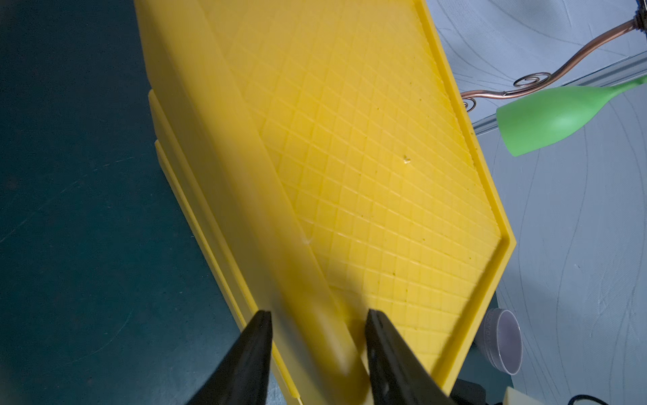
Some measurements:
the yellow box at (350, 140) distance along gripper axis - 4.2 cm
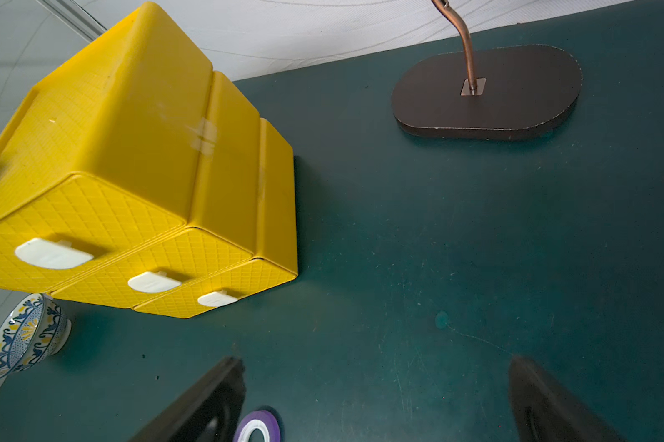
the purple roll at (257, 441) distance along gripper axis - 9.8 cm
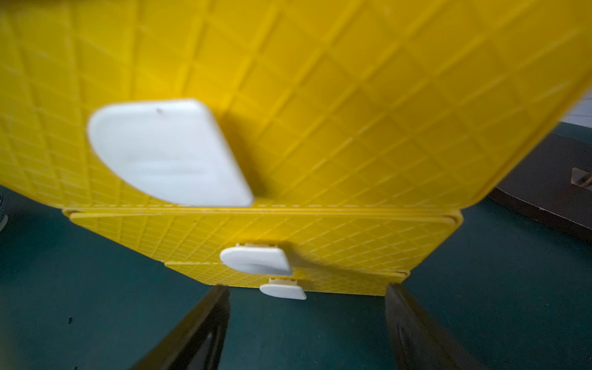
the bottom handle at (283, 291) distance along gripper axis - 5.4 cm
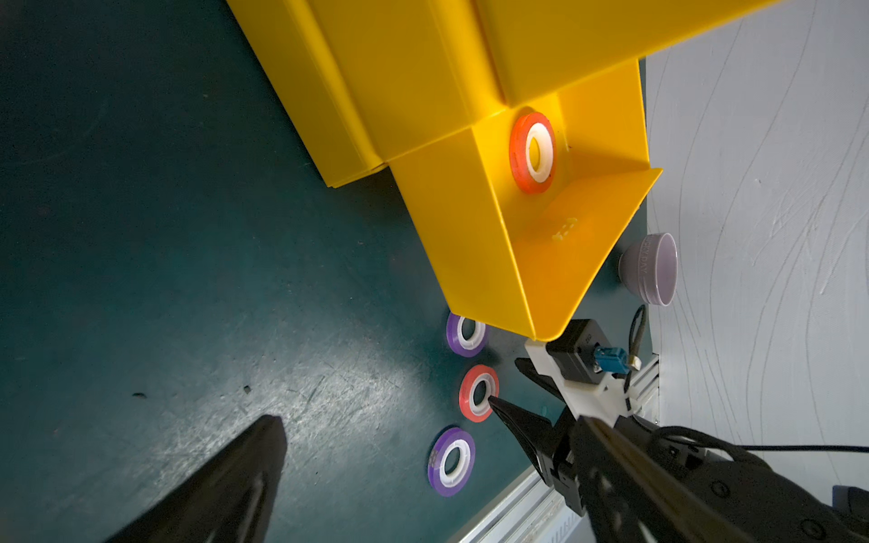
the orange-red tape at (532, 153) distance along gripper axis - 19.3 cm
